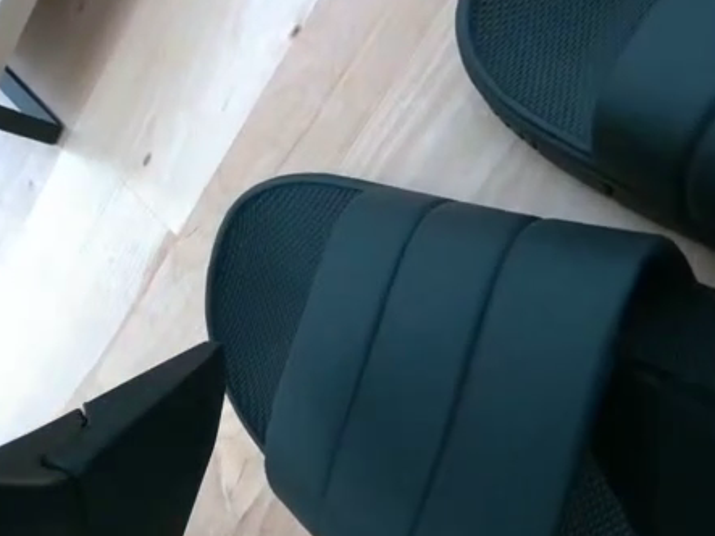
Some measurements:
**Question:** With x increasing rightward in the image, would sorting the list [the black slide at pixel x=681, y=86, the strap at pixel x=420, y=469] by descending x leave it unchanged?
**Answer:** yes

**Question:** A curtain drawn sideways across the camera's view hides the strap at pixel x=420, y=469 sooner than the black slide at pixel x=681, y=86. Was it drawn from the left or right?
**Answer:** left

